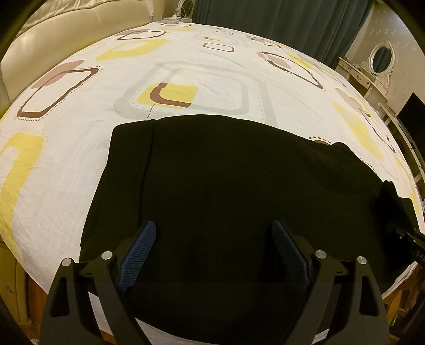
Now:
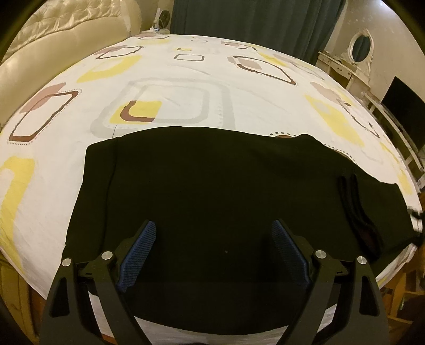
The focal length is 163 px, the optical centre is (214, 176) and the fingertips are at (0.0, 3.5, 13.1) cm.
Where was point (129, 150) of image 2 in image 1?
[168, 136]
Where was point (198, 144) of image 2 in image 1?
[252, 140]
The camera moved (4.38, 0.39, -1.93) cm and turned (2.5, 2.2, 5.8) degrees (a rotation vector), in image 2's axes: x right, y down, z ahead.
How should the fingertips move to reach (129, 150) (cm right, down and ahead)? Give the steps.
Match in image 1: (168, 136)
Lens distortion: too large to triangulate
Depth ≈ 15.8 cm
Right of the camera ≈ -9.2 cm
Down from the camera ≈ -2.8 cm
From the fingertips = (right, down, depth) - fingertips = (-9.2, -2.8, 15.8) - (0.0, 3.5, 13.1) = (-9.2, -6.3, 2.7) cm
Would the fingertips close on that exact spot? no
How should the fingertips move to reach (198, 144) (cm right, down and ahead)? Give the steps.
Match in image 1: (252, 140)
Lens distortion: small
With the camera's turn undone = (252, 140) rotated by (-2.5, -2.2, -5.8) degrees = (242, 144)
Parallax in x = 242 - 198 = 44 px
Pixels from centre = 242 - 214 = 28 px
Depth = (focal length × move right - pixels from centre × move ahead) / parallax = (163 × 4.38 - 28 × (-1.93)) / 44 = (713.94 - (-54.04)) / 44 = 767.98 / 44 = 17.5 cm
Right of the camera ≈ -1.7 cm
Down from the camera ≈ -3.6 cm
From the fingertips = (right, down, depth) - fingertips = (-1.7, -3.6, 17.5) - (0.0, 3.5, 13.1) = (-1.7, -7.1, 4.4) cm
Would the fingertips close on that exact spot? no
